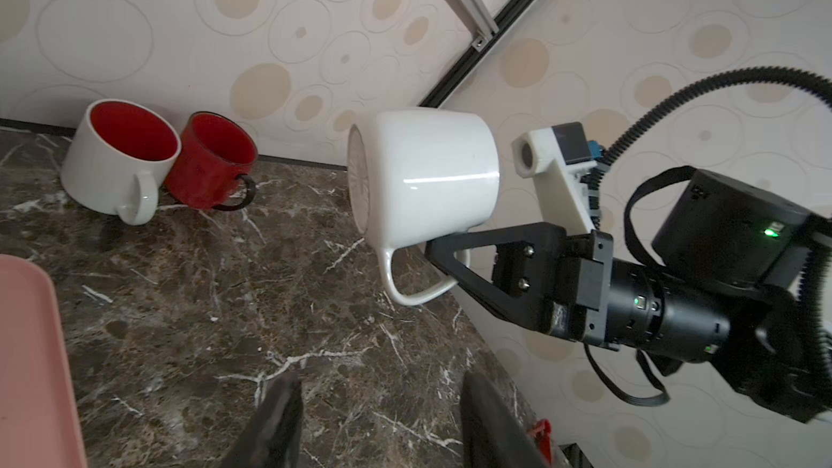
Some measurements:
> length the red mug at 210,167 please
Answer in mm. Roughly is fine.
115
> Identify whichever of the red-lined mug at 122,162 and the red mug at 210,167 lies farther from the camera.
red mug
